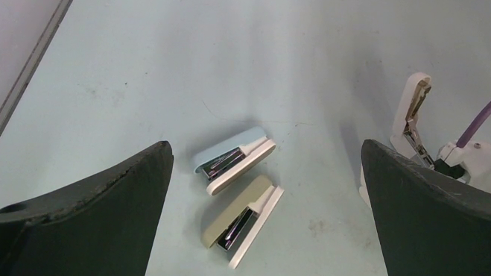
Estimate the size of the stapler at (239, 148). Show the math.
True size: about 9.4 cm
Edge pixels: (204, 175), (264, 131)
Apparent size = sqrt((264 - 204)^2 + (175 - 131)^2) = 74 px
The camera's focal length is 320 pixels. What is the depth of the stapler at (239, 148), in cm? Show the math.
Distance = focal length * true size / apparent size = 320 * 9.4 / 74 = 40.6 cm
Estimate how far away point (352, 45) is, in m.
0.57
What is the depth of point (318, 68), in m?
0.53
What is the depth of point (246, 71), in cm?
50.0
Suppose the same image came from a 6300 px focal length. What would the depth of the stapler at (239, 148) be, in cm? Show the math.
Distance = focal length * true size / apparent size = 6300 * 9.4 / 74 = 800.3 cm
